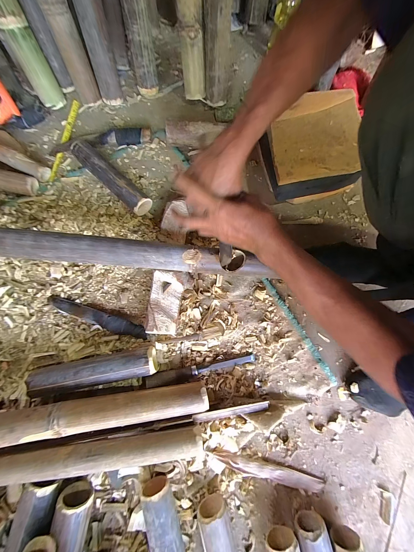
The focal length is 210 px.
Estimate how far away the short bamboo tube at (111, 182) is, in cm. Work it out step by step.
Edge pixels: (73, 142), (149, 211)
True span ≈ 27.9 cm
Apparent span = sqrt((149 - 73)^2 + (211 - 142)^2) = 103 px
Depth = focal length * true span / apparent span = 210 * 27.9 / 103 = 56.9 cm
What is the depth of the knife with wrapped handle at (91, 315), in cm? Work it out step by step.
Edge pixels: (51, 304), (146, 333)
True span ≈ 23.3 cm
Apparent span = sqrt((146 - 51)^2 + (333 - 304)^2) = 99 px
Depth = focal length * true span / apparent span = 210 * 23.3 / 99 = 49.4 cm
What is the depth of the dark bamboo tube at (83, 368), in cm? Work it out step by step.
Edge pixels: (26, 385), (157, 359)
True span ≈ 28.3 cm
Apparent span = sqrt((157 - 26)^2 + (385 - 359)^2) = 134 px
Depth = focal length * true span / apparent span = 210 * 28.3 / 134 = 44.4 cm
